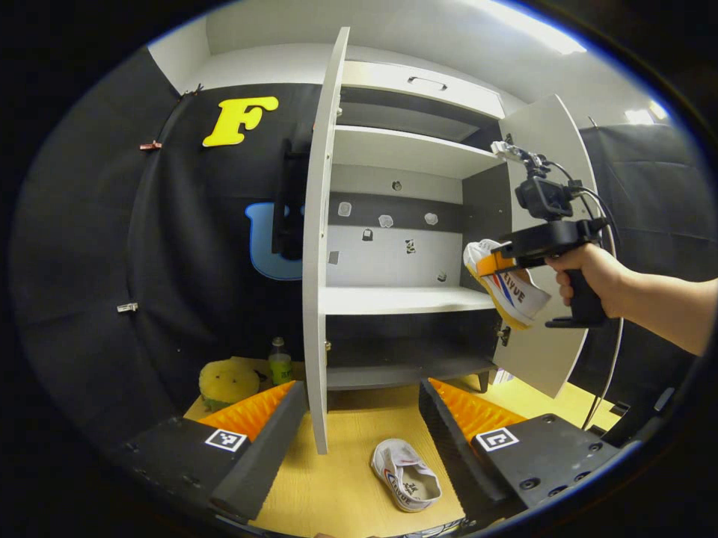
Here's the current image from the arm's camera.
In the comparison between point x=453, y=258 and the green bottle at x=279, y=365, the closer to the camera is the green bottle at x=279, y=365.
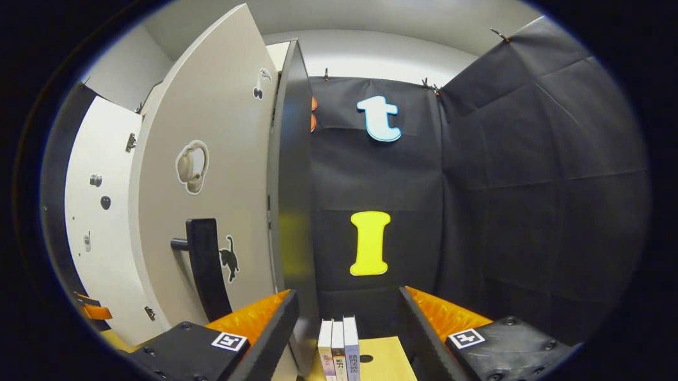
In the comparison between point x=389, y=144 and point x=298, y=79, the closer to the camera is point x=298, y=79.
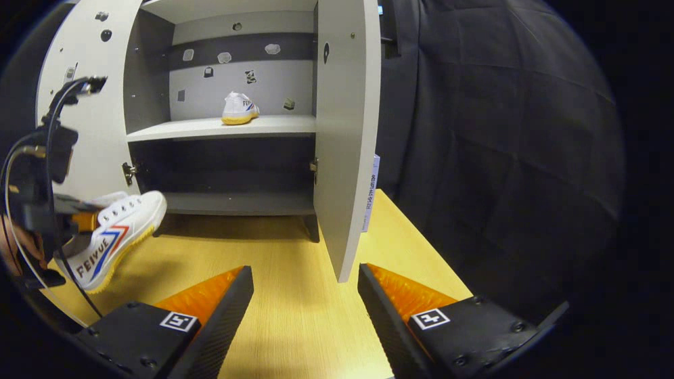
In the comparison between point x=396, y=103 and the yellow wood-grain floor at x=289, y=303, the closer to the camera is the yellow wood-grain floor at x=289, y=303.
